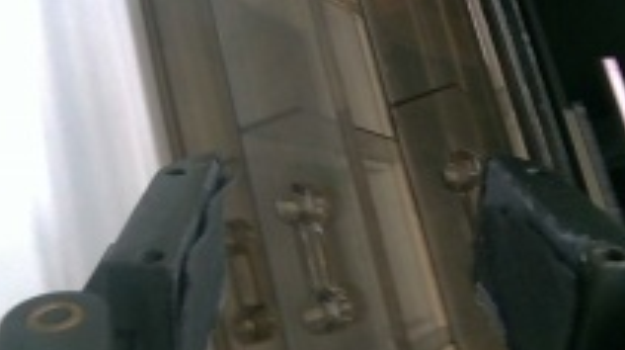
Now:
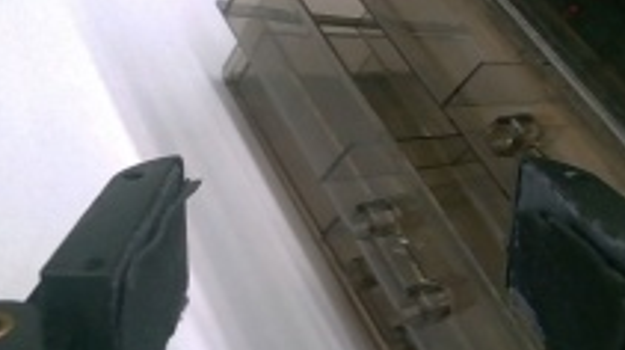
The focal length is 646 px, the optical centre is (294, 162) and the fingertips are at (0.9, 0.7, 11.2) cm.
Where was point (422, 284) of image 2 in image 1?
[332, 291]
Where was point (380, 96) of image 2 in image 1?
[324, 63]
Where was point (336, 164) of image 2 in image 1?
[269, 121]
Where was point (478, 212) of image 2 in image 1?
[379, 221]
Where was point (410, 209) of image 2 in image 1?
[333, 200]
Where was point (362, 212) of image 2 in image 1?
[297, 192]
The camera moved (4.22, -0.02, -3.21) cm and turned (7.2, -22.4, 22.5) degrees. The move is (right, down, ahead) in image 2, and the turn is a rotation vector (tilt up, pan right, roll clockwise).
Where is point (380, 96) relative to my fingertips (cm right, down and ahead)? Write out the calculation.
Same point in image 1: (324, 63)
Lens distortion: small
Without the rotation = (324, 63) rotated by (-7.2, 22.4, -22.5) degrees = (558, 82)
Shift in x = 558 - 380 = 178 px
Pixels from centre = 558 - 294 = 264 px
Depth = (focal length × move right - pixels from centre × move ahead) / shift = (646 × 4.22 - 264 × (-3.21)) / 178 = (2726.12 - (-847.44)) / 178 = 3573.56 / 178 = 20.1 cm
Right of the camera = (x - centre x) × depth / focal length = (380 - 294) × 20.1 / 646 = 2.7 cm
Down from the camera = (y - centre y) × depth / focal length = (96 - 162) × 20.1 / 646 = -2.1 cm
Offset = (right, down, depth) - fingertips = (2.7, -2.1, 20.1) - (0.9, 0.7, 11.2) = (1.8, -2.8, 8.9) cm
Between the fingers? no
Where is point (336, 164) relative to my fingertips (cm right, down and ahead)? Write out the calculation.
Same point in image 1: (269, 121)
Lens distortion: small
Without the rotation = (269, 121) rotated by (-7.2, 22.4, -22.5) degrees = (526, 163)
Shift in x = 526 - 336 = 190 px
Pixels from centre = 526 - 294 = 232 px
Depth = (focal length × move right - pixels from centre × move ahead) / shift = (646 × 4.22 - 232 × (-3.21)) / 190 = (2726.12 - (-744.72)) / 190 = 3470.84 / 190 = 18.3 cm
Right of the camera = (x - centre x) × depth / focal length = (336 - 294) × 18.3 / 646 = 1.2 cm
Down from the camera = (y - centre y) × depth / focal length = (164 - 162) × 18.3 / 646 = 0.1 cm
Offset = (right, down, depth) - fingertips = (1.2, 0.1, 18.3) - (0.9, 0.7, 11.2) = (0.3, -0.6, 7.1) cm
Between the fingers? no
